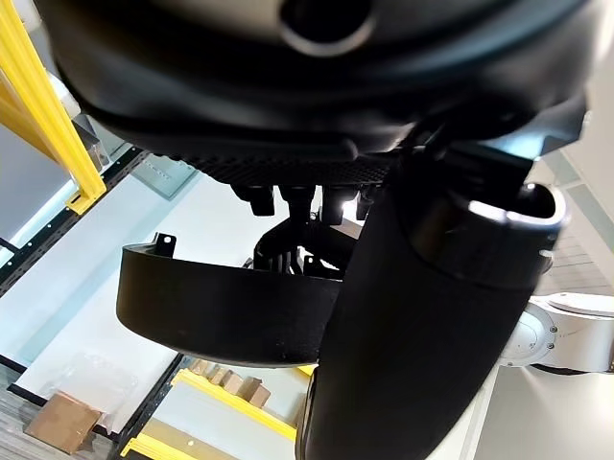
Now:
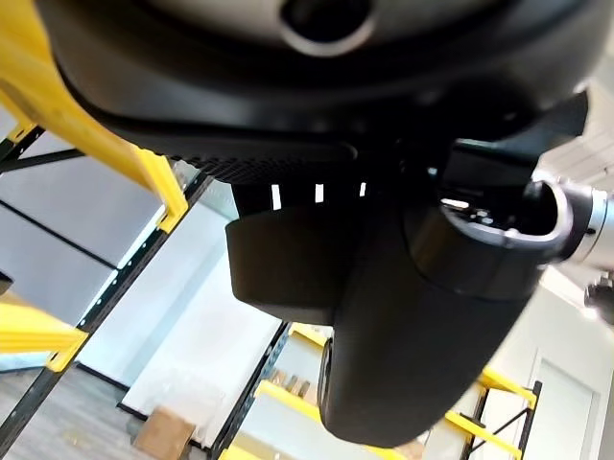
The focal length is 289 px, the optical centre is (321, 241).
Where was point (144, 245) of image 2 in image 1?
[49, 226]
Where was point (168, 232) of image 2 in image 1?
[80, 214]
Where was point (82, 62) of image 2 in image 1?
on the gripper
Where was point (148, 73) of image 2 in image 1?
on the gripper
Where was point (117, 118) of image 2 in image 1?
on the gripper
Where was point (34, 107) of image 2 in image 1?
out of view
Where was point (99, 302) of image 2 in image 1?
out of view
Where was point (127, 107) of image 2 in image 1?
on the gripper
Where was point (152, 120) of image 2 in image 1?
on the gripper
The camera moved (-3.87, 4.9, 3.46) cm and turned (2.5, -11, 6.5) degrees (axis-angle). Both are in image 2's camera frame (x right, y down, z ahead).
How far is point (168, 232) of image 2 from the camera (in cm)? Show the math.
In image 1: (80, 214)
Lens distortion: small
Corrected for the turn = (80, 214) rotated by (-2.5, 11, -6.5) degrees = (161, 250)
Parallax in y = 250 - 232 = 18 px
Pixels from centre = 250 - 241 = 9 px
Depth = (focal length × move down - pixels from centre × move ahead) / parallax = (289 × 4.9 - 9 × 3.46) / 18 = (1416.1 - 31.14) / 18 = 1384.96 / 18 = 76.9 cm
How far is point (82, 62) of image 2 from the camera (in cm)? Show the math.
In image 1: it moves with the camera, so can't triangulate
Depth ≈ 4.7 cm
